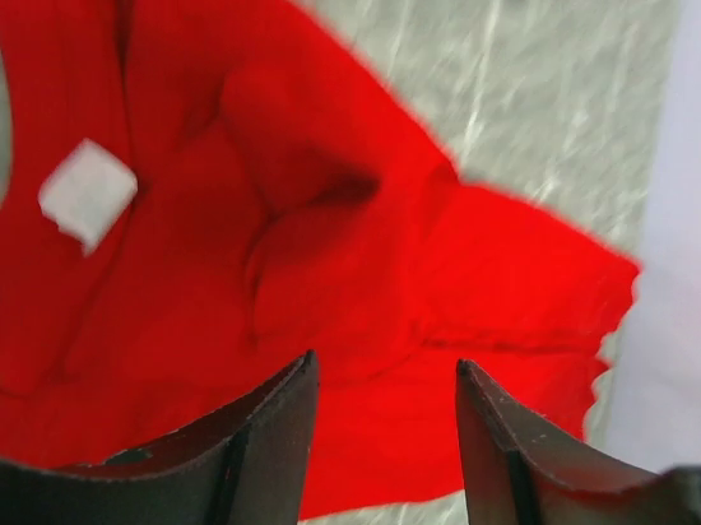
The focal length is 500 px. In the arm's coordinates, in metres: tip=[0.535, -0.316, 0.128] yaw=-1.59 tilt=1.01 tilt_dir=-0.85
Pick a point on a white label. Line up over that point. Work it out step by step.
White label: at (92, 187)
Going straight down, the gripper lands at: (230, 312)
Error right in the image ~ -0.046 m
Error up in the image ~ 0.051 m
Image right, in the arm's axes = (cos(yaw), sin(yaw)) = (cos(-1.59), sin(-1.59)) = (-0.019, -1.000)
Image up, in the arm's axes = (-sin(yaw), cos(yaw)) = (1.000, -0.019)
Move = error right * image right + error up * image up = -0.046 * (-0.019, -1.000) + 0.051 * (1.000, -0.019) = (0.052, 0.045) m
Target = tip + move = (0.535, -0.316) + (0.052, 0.045) = (0.587, -0.271) m
Distance to move = sqrt(0.052**2 + 0.045**2) = 0.069 m
Lined up before moving (within 0.02 m)? 0.069 >= 0.02, so no
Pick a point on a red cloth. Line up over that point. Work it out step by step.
Red cloth: at (298, 219)
Going straight down, the gripper lands at: (230, 312)
Error right in the image ~ 0.033 m
Error up in the image ~ 0.036 m
Image right, in the arm's axes = (cos(yaw), sin(yaw)) = (cos(-1.59), sin(-1.59)) = (-0.019, -1.000)
Image up, in the arm's axes = (-sin(yaw), cos(yaw)) = (1.000, -0.019)
Move = error right * image right + error up * image up = 0.033 * (-0.019, -1.000) + 0.036 * (1.000, -0.019) = (0.035, -0.034) m
Target = tip + move = (0.535, -0.316) + (0.035, -0.034) = (0.570, -0.350) m
Distance to move = sqrt(0.035**2 + (-0.034)**2) = 0.049 m
Lined up before moving (within 0.02 m)? 0.049 >= 0.02, so no
